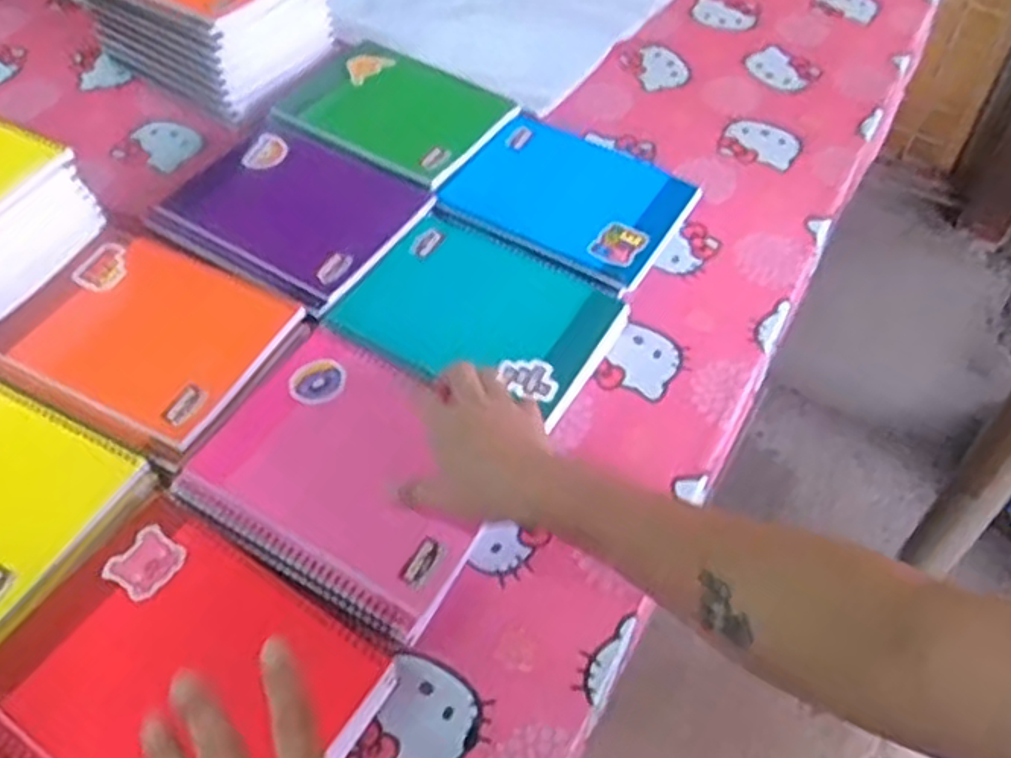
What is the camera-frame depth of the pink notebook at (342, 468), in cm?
63.2
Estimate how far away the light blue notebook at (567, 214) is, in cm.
82.8
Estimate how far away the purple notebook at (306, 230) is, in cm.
81.1
